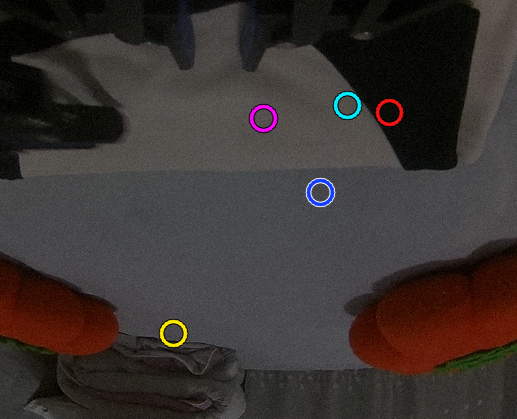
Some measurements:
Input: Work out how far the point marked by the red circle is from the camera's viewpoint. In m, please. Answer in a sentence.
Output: The range from the camera to the point marked by the red circle is 0.164 m.
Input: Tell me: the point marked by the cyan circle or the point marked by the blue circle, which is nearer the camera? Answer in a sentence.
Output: In the depth comparison of the point marked by the cyan circle and the point marked by the blue circle, the closer one is the point marked by the cyan circle.
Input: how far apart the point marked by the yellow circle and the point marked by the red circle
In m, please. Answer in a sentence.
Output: The 3D distance between the point marked by the yellow circle and the point marked by the red circle comes to 0.780 m.
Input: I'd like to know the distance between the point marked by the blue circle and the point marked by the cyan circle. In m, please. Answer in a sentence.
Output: The point marked by the cyan circle lies at a distance from the point marked by the blue circle of about 0.111 m.
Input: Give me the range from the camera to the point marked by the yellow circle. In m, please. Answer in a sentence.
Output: The depth of the point marked by the yellow circle is 0.815 m.
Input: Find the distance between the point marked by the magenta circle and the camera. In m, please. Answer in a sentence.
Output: The range from the camera to the point marked by the magenta circle is 0.182 m.
